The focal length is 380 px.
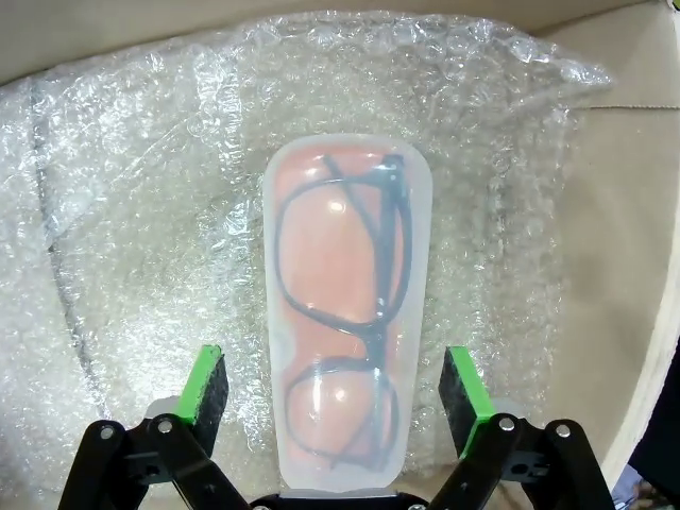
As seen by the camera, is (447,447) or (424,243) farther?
(447,447)

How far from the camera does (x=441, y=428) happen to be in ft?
0.619

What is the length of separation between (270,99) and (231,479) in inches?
7.45

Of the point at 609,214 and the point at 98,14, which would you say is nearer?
the point at 98,14

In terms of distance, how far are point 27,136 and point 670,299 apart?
24.8 cm

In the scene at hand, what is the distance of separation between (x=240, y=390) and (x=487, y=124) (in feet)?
0.508

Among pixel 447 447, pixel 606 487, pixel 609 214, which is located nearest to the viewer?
pixel 606 487

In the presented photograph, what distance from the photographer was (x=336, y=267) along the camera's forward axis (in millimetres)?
144

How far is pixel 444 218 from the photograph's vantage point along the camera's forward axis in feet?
0.493

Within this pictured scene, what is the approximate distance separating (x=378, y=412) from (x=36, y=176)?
0.591 feet

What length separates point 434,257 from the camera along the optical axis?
0.506ft

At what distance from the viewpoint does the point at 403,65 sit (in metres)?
0.123

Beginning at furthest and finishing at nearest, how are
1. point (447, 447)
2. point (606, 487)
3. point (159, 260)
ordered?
point (447, 447) > point (159, 260) > point (606, 487)

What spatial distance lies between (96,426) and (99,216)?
84mm

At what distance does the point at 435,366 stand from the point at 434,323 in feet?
0.077

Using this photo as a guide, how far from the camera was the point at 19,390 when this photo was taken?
0.475ft

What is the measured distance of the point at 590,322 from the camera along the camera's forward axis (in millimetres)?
126

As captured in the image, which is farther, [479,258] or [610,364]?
[479,258]

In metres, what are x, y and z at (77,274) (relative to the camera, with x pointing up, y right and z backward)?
(-0.005, -0.112, -0.136)

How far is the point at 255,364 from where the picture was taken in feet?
0.535

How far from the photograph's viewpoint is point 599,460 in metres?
0.118

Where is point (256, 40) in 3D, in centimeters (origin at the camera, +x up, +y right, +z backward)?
(7.8, -3.0, -11.8)

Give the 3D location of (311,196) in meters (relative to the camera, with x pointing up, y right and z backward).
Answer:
(0.024, -0.010, -0.137)
